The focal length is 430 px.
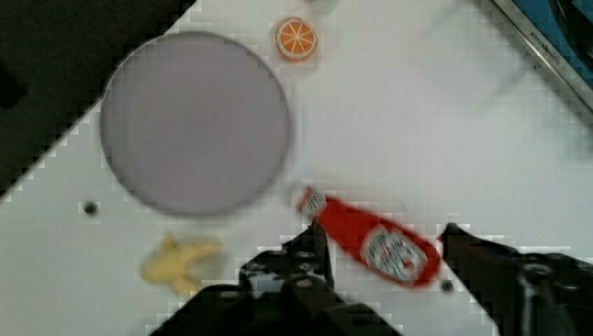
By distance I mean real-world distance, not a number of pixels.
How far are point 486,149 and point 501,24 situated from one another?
0.550 feet

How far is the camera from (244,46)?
0.567 m

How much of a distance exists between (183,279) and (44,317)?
18.7 cm

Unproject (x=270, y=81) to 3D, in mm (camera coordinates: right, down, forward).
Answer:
(-43, -107, 562)

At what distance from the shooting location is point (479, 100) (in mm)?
579

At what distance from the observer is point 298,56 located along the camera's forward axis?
0.569 meters

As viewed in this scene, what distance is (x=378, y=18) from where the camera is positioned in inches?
22.53

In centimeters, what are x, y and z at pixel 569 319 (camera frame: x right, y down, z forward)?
(5.3, 3.1, 8.7)

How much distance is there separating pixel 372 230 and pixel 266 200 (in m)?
0.145

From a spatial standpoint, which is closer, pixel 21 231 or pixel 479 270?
pixel 479 270

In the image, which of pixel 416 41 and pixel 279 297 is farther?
pixel 416 41

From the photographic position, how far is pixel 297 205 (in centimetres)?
57.2

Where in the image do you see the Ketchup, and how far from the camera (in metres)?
[375,242], 0.518 metres

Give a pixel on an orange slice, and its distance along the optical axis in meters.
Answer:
[295,38], 0.570 meters

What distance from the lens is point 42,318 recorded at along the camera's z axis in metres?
0.561

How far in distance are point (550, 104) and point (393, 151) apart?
0.219 metres

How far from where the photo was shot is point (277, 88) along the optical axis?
0.564 meters

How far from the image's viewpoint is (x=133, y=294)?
1.855ft

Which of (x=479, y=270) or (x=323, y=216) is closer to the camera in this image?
(x=479, y=270)
